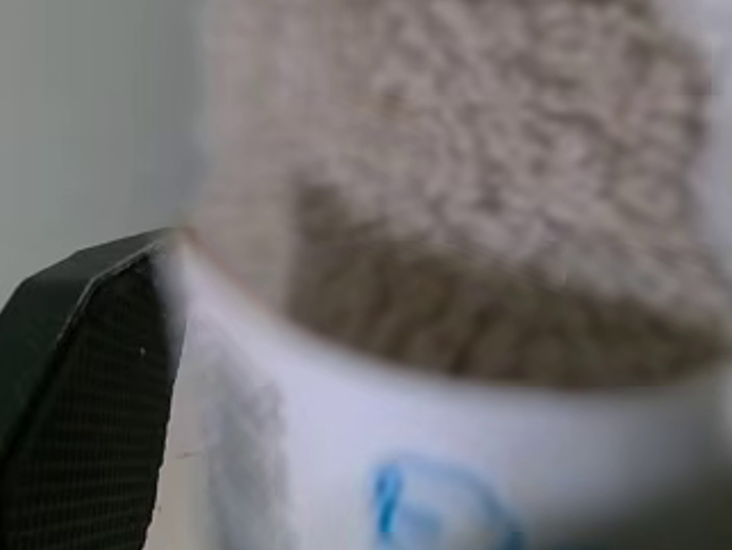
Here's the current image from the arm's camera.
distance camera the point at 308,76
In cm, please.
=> 5.9 cm
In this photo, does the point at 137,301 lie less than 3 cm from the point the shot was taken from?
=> no
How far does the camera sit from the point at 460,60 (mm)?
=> 62 mm
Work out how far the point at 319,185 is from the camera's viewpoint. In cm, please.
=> 6.3 cm
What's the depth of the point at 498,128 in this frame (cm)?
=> 6.1 cm
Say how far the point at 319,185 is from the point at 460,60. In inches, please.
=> 0.5 in
